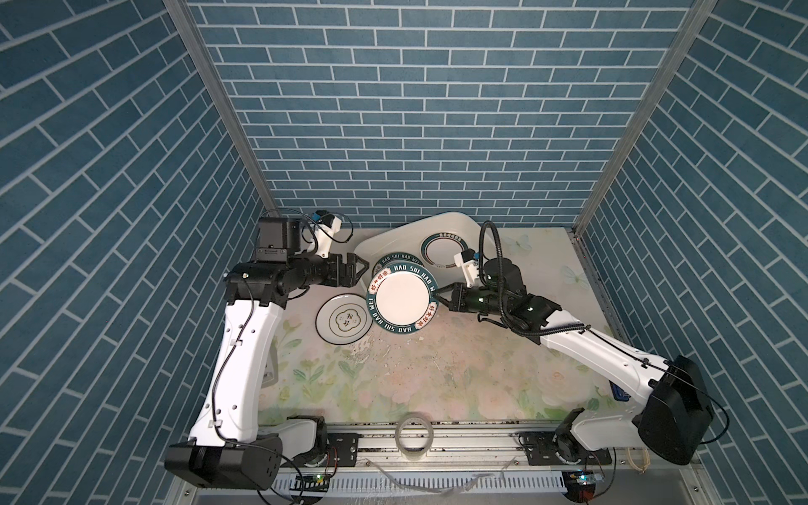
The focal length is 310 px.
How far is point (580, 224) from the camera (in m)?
1.241
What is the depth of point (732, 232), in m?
0.660
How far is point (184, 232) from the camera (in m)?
0.745
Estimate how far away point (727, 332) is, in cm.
66.6
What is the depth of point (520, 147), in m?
0.999
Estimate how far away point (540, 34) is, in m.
0.763
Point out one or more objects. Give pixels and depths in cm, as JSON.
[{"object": "white cable tie strip", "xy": [501, 474], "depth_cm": 72.5}, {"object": "clear tape roll", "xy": [410, 455], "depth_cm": 72.3}]
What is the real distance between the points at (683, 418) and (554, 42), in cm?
83.5
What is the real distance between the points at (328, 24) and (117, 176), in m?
0.560
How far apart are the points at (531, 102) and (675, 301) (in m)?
0.660
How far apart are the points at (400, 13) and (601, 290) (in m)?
1.062
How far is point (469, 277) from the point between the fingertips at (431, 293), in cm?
11.0
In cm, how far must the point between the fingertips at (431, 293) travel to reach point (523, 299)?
23.1
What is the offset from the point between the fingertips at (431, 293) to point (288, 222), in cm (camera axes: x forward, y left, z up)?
-24.7, 25.0, 14.9
